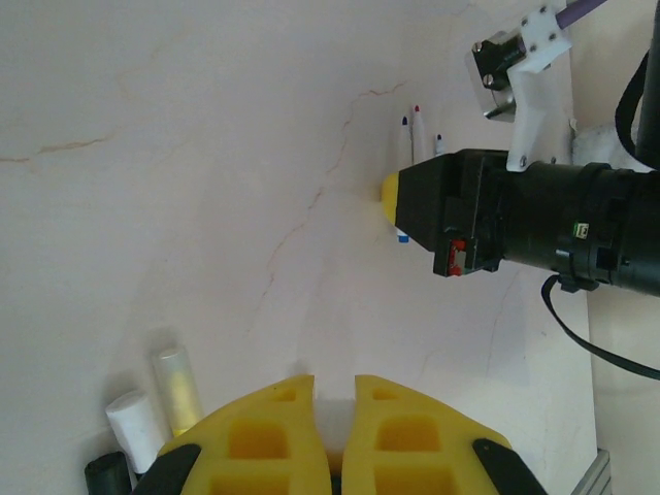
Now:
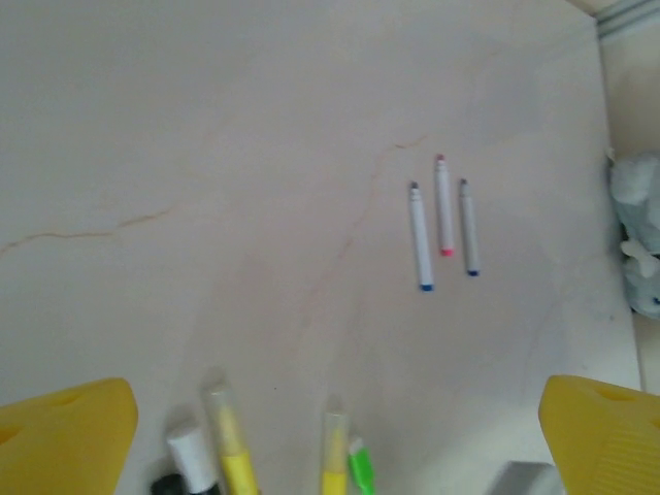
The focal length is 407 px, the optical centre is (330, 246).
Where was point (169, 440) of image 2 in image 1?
[109, 413]
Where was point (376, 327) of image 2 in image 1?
[348, 287]
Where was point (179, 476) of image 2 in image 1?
[122, 454]
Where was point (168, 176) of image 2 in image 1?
[105, 97]
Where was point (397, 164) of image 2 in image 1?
[372, 111]
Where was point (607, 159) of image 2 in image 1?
[571, 129]
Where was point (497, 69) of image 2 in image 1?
[474, 23]
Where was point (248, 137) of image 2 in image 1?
[205, 61]
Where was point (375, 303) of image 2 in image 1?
[347, 261]
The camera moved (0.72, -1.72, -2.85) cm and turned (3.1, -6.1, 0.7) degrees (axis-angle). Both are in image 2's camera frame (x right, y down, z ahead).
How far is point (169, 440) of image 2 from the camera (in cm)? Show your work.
In image 1: (109, 413)
Lens distortion: small
With the camera's turn undone = (109, 413) rotated by (-3.1, 6.1, -0.7) degrees = (160, 433)
Shift in x = 160 - 169 = -9 px, too small to triangulate
Depth ≈ 19.9 cm
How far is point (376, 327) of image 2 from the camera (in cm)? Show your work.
In image 1: (348, 287)
Lens distortion: small
With the camera's turn undone = (348, 287) rotated by (-3.1, 6.1, -0.7) degrees = (393, 309)
Shift in y = 309 - 327 = -18 px
Pixels from centre = 309 - 246 = 63 px
Depth = (focal length × move down - pixels from centre × move ahead) / shift = (407 × (-1.72) - 63 × (-2.85)) / (-18) = (-700.04 - (-179.55)) / (-18) = -520.49 / (-18) = 28.9 cm
